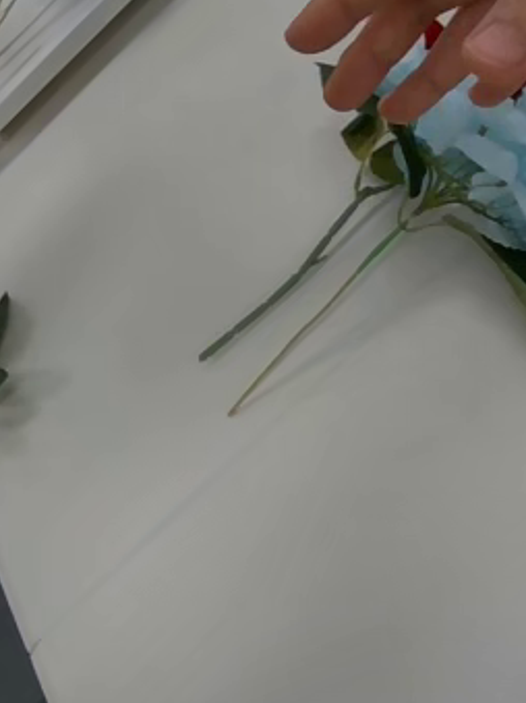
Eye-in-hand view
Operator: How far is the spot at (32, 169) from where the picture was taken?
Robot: About 0.797 metres.
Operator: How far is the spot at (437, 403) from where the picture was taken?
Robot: About 0.497 metres.
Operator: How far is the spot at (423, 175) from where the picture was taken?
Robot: About 0.495 metres.
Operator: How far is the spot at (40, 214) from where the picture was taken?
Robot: About 0.763 metres.
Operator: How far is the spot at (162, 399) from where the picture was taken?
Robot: About 0.608 metres.
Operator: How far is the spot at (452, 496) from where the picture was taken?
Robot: About 0.470 metres.
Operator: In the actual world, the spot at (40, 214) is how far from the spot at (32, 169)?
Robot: About 0.062 metres.
